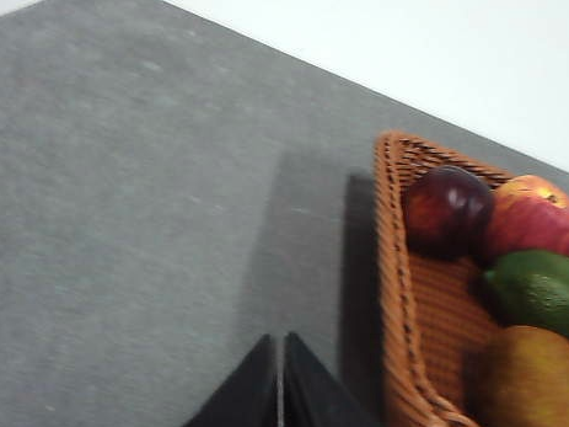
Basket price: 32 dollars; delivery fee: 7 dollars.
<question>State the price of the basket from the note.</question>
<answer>32 dollars</answer>
<question>Camera distance of the green fruit near (553, 293) in cm? Tell me briefly.</question>
<answer>Close to 34.1cm.</answer>
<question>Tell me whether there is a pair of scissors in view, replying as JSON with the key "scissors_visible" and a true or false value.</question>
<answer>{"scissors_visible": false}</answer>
<question>What's the spatial distance between the golden oval fruit near (541, 393) and the point at (118, 358) in cm? Tell me briefly.</question>
<answer>Approximately 19.2cm.</answer>
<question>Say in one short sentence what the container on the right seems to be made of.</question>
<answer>It seems to be made of woven wicker or a similar material.</answer>
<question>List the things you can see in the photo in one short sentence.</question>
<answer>I can see a brown basket holding several fruits on a grey surface, with dark gripper fingers at the bottom edge.</answer>
